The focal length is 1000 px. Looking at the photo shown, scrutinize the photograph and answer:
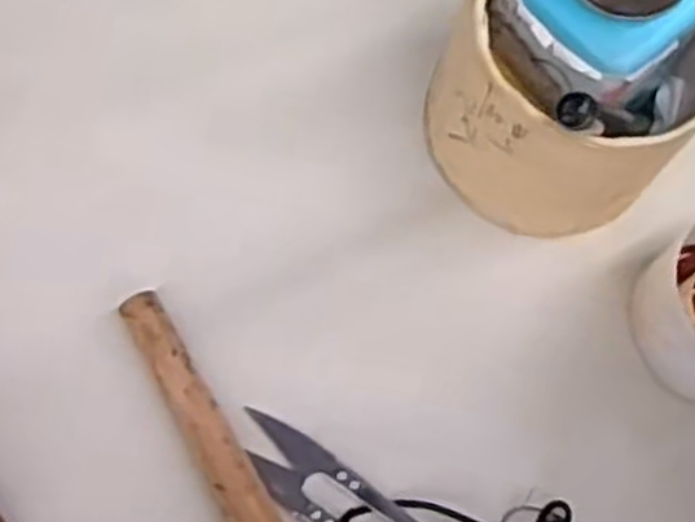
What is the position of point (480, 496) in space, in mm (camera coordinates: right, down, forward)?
(45, 79, 335)

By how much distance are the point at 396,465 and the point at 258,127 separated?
0.438ft

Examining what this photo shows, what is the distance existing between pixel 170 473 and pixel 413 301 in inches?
4.08

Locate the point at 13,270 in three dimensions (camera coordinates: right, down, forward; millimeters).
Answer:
(-116, 3, 345)

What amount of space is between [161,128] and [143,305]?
2.90 inches

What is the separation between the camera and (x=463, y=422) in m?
0.345

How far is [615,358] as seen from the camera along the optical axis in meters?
0.351

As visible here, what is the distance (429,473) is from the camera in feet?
1.109

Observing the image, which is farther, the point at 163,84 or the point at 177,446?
the point at 163,84

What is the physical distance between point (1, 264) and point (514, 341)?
18.1 cm

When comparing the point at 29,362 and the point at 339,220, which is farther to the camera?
the point at 339,220

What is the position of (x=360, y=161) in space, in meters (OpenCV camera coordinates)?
(0.005, -0.036, 0.368)

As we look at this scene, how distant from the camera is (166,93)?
376 millimetres

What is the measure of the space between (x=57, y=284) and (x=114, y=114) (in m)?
0.070

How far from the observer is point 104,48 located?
381mm

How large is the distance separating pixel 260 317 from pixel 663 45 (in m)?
0.158

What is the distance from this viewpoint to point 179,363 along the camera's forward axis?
329mm

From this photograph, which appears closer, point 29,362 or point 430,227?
point 29,362

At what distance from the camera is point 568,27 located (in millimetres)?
307

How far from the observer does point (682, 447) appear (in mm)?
346

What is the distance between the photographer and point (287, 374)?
0.344 metres
